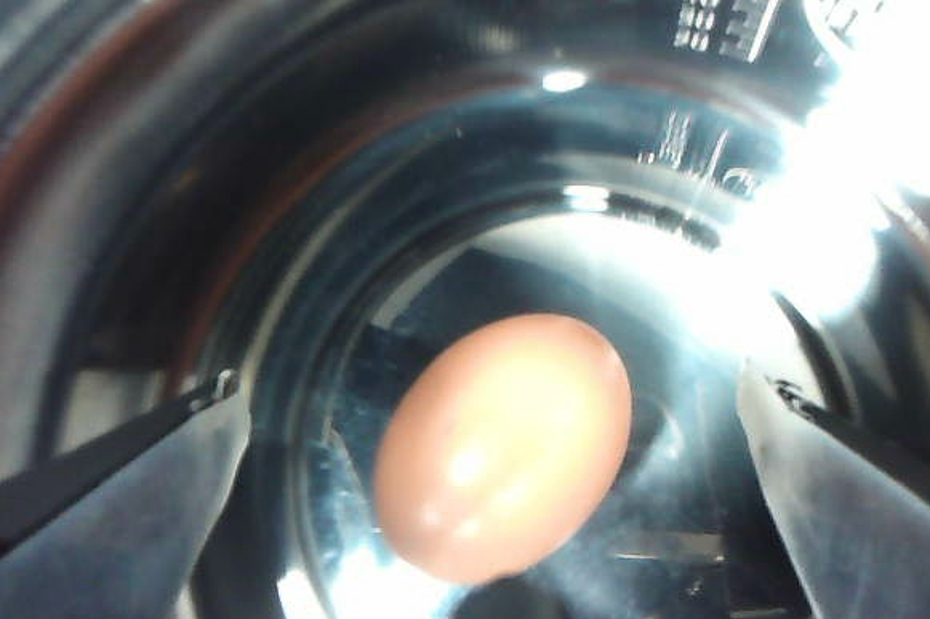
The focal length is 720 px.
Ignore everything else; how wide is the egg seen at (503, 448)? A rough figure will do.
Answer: 4 centimeters
